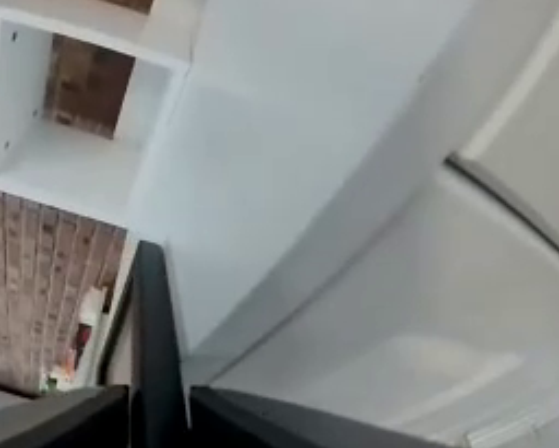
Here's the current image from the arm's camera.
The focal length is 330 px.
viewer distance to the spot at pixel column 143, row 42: 33.9 cm
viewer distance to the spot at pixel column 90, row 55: 55.9 cm
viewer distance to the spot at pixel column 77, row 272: 96.5 cm
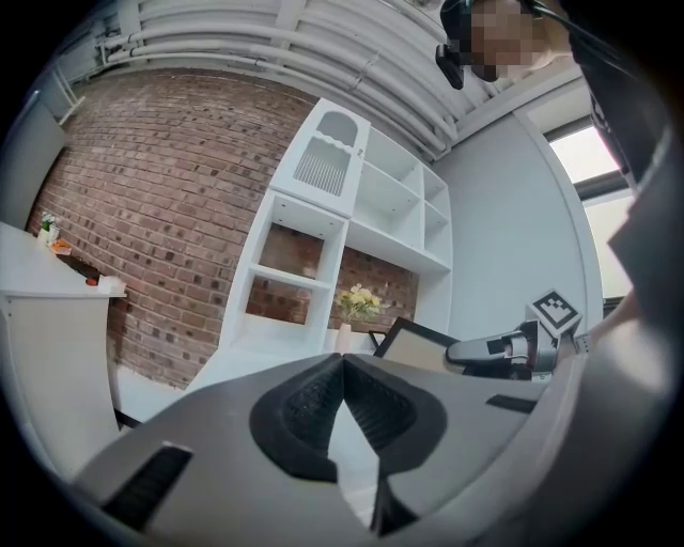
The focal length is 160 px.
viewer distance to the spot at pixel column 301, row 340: 64.1 cm
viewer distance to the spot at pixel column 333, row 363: 9.7 cm
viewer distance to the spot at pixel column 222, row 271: 62.3 cm
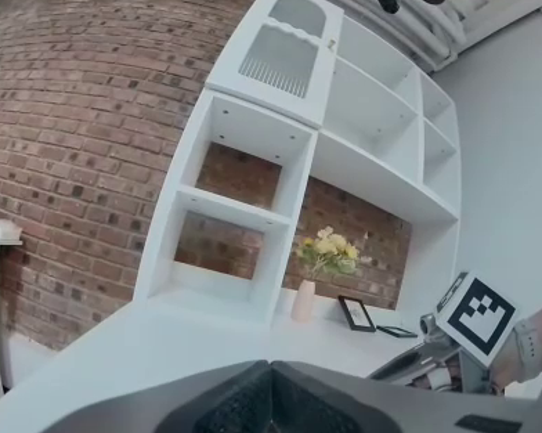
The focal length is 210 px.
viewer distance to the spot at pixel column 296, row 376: 6.9 cm
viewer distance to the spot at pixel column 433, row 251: 74.7 cm
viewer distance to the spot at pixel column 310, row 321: 58.7 cm
